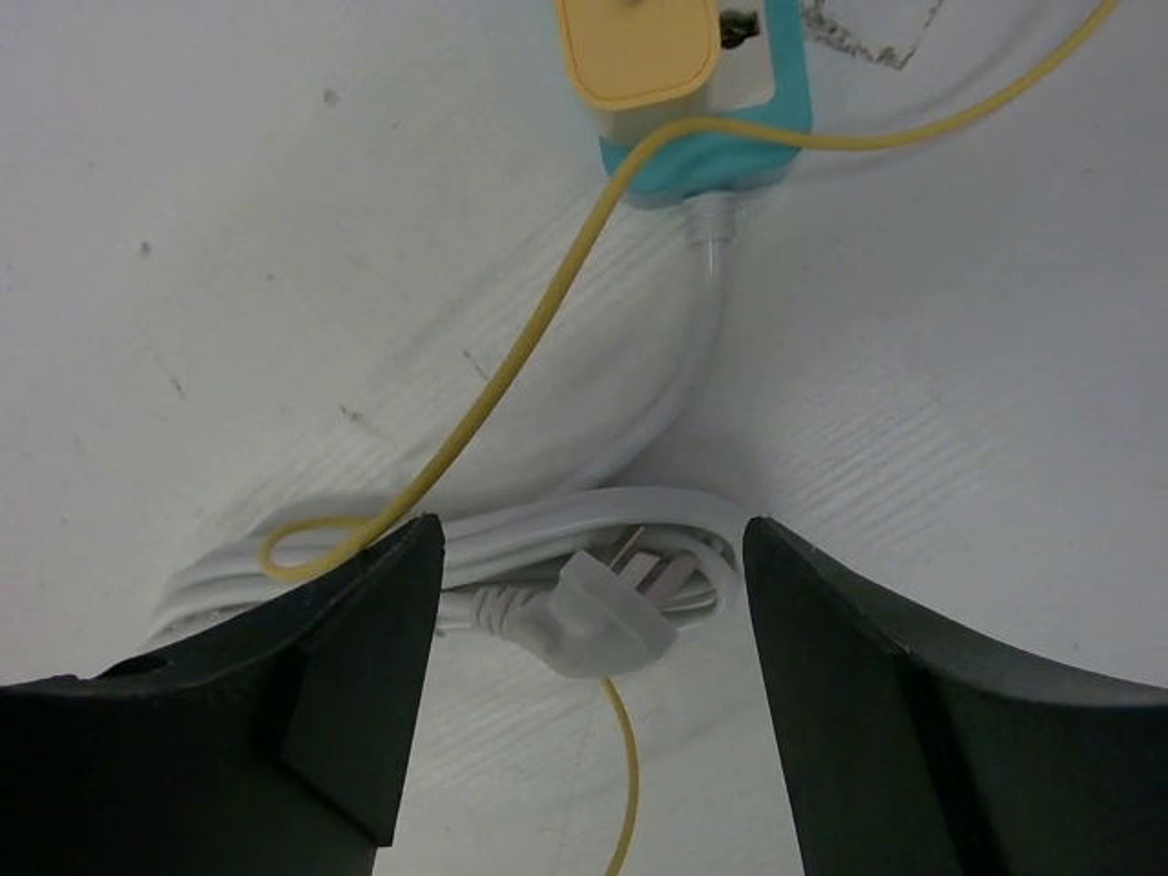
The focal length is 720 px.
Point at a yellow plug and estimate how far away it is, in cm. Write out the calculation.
Pixel: (643, 55)
Endpoints: (568, 73), (712, 73)
Size in the image = 712 - 568 = 144 px
Real size ≈ 2.7 cm
Distance from the camera = focal length · real size / size in the image = 720 · 2.7 / 144 = 13.5 cm
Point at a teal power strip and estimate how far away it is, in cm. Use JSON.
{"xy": [703, 163], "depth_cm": 17.4}
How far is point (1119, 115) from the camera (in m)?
0.183
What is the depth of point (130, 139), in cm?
21.4
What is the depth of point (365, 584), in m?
0.104
